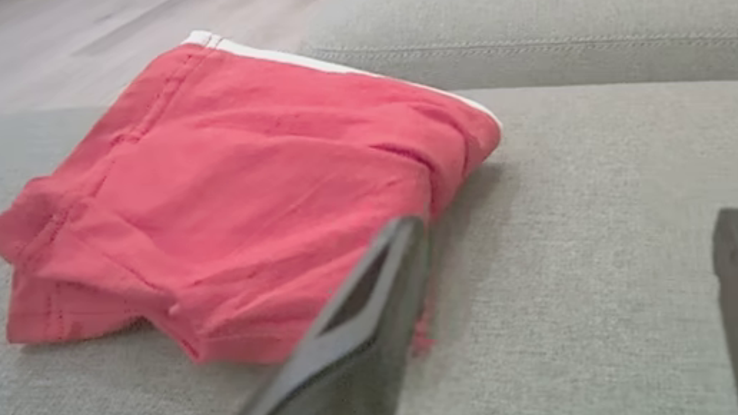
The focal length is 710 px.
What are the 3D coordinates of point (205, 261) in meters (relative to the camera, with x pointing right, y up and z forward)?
(-0.049, -0.017, 0.244)

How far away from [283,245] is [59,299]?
0.081 metres

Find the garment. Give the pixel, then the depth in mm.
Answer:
(233, 206), 257 mm

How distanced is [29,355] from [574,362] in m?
0.185

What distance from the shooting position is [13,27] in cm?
223.8

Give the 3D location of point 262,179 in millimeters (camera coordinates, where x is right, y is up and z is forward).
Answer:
(-34, 10, 256)

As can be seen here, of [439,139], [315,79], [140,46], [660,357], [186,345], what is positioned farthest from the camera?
[140,46]

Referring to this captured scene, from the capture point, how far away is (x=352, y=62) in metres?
0.650

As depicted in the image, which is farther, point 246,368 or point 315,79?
point 315,79

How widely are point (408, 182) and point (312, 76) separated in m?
0.103

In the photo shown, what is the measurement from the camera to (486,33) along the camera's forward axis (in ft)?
1.984

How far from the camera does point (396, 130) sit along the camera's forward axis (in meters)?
0.262

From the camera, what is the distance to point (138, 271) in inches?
9.49

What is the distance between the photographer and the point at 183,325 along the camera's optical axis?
23.0 cm

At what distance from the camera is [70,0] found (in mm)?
2417

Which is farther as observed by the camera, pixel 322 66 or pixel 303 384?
pixel 322 66

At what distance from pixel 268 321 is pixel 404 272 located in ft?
0.427

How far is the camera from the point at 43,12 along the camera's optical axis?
2.335m
